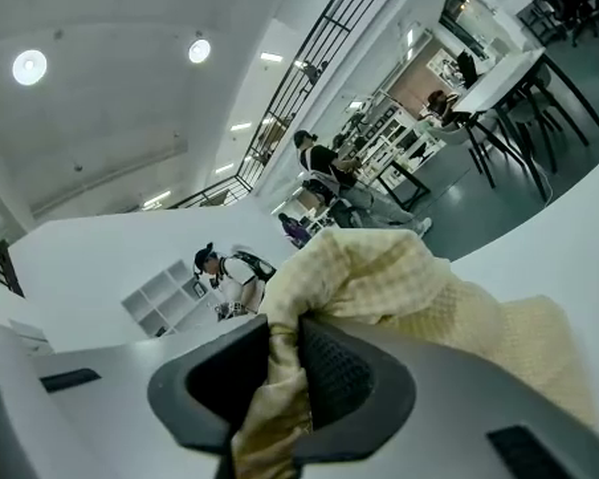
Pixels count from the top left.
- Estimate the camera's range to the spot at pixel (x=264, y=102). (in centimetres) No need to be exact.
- Its depth is about 712cm.
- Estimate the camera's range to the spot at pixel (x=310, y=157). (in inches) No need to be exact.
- 75in from the camera.
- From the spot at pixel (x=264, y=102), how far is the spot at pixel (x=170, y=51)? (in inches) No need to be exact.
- approx 179in
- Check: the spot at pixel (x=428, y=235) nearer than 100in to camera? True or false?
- true
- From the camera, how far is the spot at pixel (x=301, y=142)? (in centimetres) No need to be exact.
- Maybe 206cm.
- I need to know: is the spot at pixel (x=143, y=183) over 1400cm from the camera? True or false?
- false
